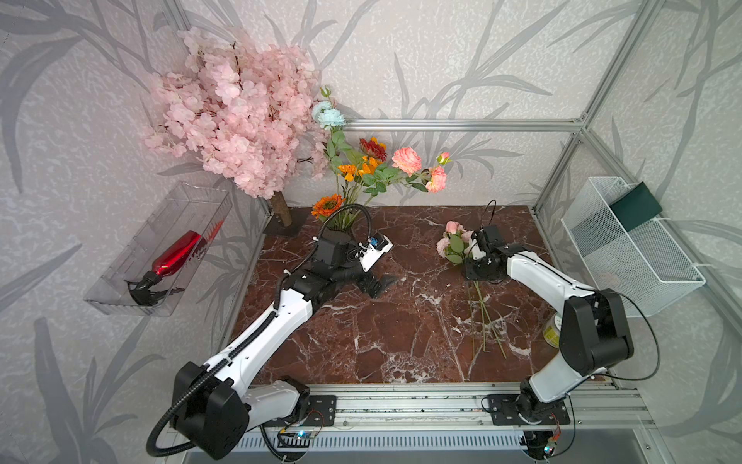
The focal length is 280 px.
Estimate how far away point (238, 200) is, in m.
1.06
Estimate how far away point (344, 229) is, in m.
0.93
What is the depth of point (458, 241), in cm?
102.1
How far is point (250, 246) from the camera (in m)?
1.15
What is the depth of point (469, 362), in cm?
83.5
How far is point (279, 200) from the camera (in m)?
1.06
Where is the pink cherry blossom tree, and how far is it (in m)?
(261, 135), 0.809 m
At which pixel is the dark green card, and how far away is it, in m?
(638, 206), 0.733 m
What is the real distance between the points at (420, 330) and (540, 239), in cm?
62.3
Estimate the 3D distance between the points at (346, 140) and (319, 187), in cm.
25.5
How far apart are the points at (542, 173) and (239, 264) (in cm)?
123.8
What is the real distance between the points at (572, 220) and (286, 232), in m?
1.03
